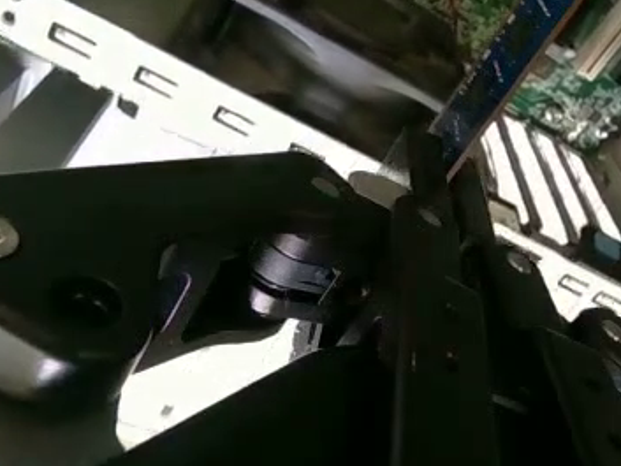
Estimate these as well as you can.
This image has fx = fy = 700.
I'd like the distance from the camera to the spot at 81,183. In millimetres, please. 89
Checking: how far is the spot at 426,74 from my camera right now? In millimetres, please. 214
Tell me how far into the scene the spot at 540,160 sits, measured from the camera. In millimetres, please. 323
Is the spot at 71,313 less than 35 mm away from where the picture was taken? (Y/N) N
Which would the camera see as farther away: the spot at 412,146 or the spot at 614,51? spot at 614,51
240 mm: is the spot at 236,255 farther than that from the camera? (Y/N) N
how far is the spot at 81,183 from the spot at 236,255 in real life
In millimetres, please. 24
Tell me how far it is between the spot at 540,160 and the spot at 426,74. In millimetres, please. 132
